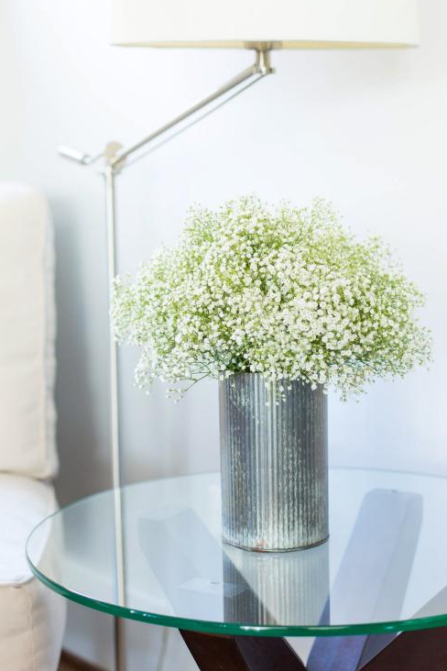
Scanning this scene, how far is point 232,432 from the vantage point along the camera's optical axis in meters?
0.99

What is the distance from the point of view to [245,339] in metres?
0.94

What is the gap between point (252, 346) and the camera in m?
0.94

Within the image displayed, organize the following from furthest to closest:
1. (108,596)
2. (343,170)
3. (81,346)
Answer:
(81,346) → (343,170) → (108,596)

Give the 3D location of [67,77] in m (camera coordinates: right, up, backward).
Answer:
(-0.29, 0.48, -1.79)

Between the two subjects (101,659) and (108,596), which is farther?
(101,659)

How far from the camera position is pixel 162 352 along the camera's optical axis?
99 centimetres

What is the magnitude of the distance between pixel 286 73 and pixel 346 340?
0.62 meters

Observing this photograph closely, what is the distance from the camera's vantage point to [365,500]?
3.80 ft

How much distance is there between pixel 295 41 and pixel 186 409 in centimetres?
71

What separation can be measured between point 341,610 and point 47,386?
85cm

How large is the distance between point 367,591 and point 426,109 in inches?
25.1

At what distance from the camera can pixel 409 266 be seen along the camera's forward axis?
1.27 metres

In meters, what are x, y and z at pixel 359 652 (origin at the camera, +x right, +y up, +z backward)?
(0.15, -0.35, -1.09)

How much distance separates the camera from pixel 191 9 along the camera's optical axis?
1038 millimetres

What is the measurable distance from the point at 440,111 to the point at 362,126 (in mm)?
126

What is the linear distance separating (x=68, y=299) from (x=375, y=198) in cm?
75

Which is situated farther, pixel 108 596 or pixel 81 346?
pixel 81 346

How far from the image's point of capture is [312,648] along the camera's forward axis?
1.14 m

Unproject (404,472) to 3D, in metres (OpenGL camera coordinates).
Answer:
(0.24, -0.18, -1.27)

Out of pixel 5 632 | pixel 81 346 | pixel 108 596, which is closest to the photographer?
pixel 108 596

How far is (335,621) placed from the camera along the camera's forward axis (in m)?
0.81

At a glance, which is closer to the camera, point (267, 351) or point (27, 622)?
point (267, 351)
